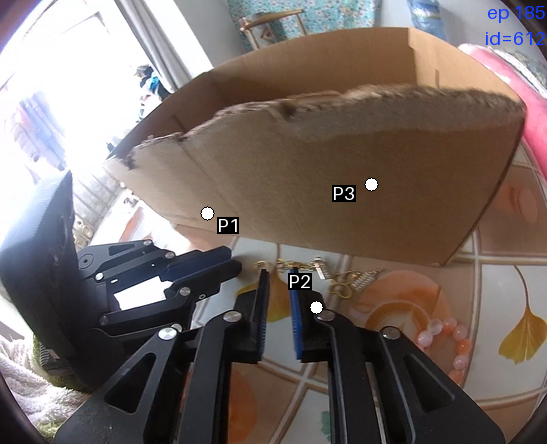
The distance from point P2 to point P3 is 6 centimetres.
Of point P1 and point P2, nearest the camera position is point P2.
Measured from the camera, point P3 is 7 centimetres away.
